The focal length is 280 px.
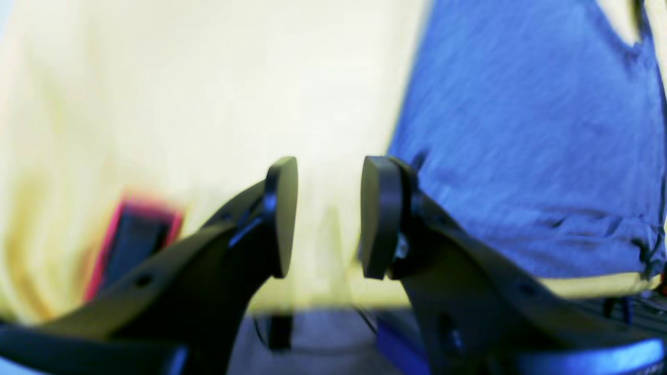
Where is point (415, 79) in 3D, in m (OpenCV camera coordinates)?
(0.057, -0.083, 0.212)

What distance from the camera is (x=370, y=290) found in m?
0.215

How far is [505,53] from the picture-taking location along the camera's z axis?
9.92 inches

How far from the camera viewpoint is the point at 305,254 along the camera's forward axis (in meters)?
0.190

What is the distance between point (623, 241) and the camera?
0.388 meters

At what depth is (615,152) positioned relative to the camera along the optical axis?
356 mm

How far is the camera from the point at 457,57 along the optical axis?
227 mm

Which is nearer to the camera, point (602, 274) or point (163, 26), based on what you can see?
point (163, 26)

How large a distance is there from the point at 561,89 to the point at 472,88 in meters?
0.136

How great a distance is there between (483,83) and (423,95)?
0.223 feet

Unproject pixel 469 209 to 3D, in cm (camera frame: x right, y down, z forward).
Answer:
(11.4, 1.6, 24.6)

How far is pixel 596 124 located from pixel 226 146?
0.409 metres

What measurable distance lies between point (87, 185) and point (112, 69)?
6.0 cm

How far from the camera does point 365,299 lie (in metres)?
0.214

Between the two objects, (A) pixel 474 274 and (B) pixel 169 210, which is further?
(B) pixel 169 210

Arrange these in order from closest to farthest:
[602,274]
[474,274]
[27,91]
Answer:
[474,274] → [27,91] → [602,274]

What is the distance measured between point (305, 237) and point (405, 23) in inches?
6.58

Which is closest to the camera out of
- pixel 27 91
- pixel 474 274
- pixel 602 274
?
pixel 474 274

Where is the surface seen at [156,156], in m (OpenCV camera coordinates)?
(-0.098, -0.018, 0.152)

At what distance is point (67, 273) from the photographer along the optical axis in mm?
140

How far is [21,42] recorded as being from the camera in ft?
0.419

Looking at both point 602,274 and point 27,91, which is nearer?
point 27,91

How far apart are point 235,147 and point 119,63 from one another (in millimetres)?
69
